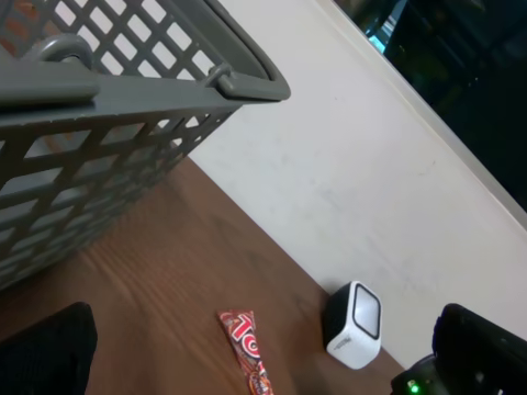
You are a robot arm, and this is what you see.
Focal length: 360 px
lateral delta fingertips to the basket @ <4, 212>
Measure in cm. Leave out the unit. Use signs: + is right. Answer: -10.8
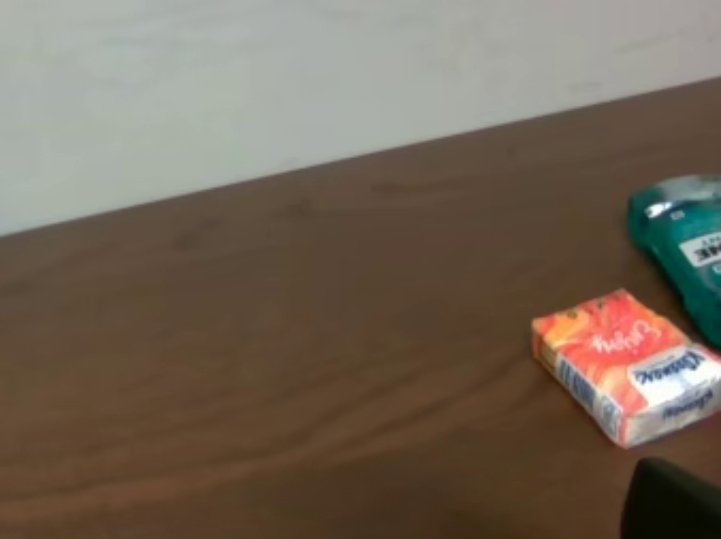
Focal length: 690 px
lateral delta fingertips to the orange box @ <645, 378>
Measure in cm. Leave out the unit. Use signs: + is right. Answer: +16.4
